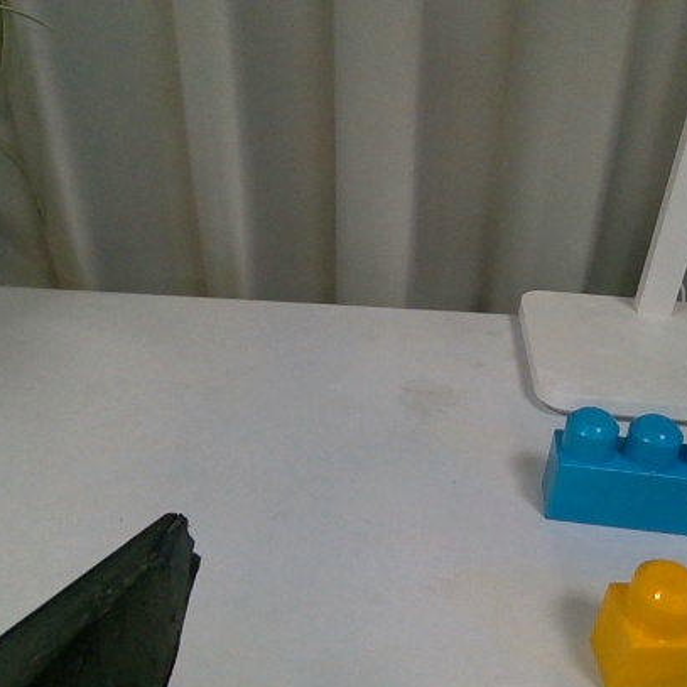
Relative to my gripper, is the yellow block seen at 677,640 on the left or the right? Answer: right
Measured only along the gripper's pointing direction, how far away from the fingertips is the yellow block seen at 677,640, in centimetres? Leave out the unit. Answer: 10
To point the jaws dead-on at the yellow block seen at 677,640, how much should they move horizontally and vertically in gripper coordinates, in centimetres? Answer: right by 10; down by 14
